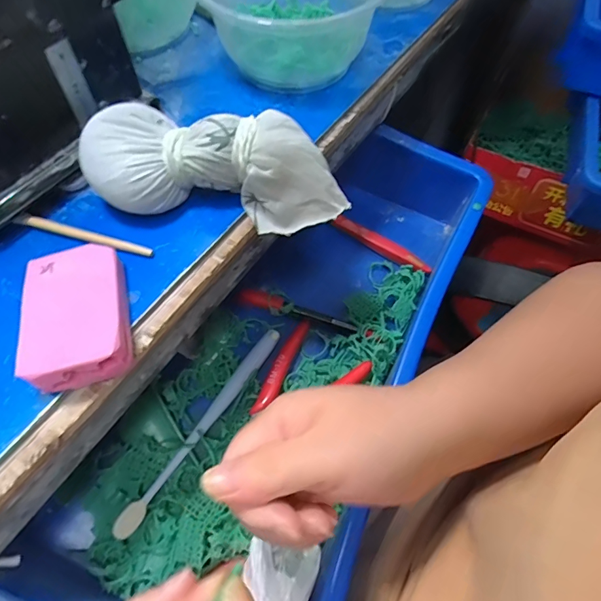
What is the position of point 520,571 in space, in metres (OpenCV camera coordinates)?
(0.090, 0.111, 0.173)

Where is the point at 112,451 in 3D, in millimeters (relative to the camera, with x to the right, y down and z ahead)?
(-136, 109, 306)

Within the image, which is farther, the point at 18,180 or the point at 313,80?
the point at 313,80

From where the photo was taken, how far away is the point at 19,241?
9.62 inches

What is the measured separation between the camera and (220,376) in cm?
34.1

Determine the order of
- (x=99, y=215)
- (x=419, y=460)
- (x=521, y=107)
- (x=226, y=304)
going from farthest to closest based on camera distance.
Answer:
(x=521, y=107) > (x=226, y=304) > (x=99, y=215) > (x=419, y=460)

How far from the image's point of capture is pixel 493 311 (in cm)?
40.8

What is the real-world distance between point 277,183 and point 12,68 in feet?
0.471

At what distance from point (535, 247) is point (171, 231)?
0.584m

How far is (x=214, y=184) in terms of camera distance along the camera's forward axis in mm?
244

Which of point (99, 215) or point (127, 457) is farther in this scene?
point (127, 457)

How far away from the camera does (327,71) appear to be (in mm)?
304

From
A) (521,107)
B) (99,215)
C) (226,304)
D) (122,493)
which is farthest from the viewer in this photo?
(521,107)

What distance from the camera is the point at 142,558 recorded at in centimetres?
28.4

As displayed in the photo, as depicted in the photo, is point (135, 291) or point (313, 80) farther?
point (313, 80)

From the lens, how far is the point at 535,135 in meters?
0.628

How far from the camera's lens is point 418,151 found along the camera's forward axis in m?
0.378

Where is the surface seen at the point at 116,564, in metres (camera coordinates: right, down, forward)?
(-0.123, 0.176, 0.282)

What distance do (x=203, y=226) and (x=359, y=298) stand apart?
183 millimetres

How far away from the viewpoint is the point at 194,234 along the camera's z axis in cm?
24.7

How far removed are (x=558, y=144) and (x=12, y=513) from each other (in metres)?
0.741

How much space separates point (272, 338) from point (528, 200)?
0.429 m

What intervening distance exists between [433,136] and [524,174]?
42.5 cm
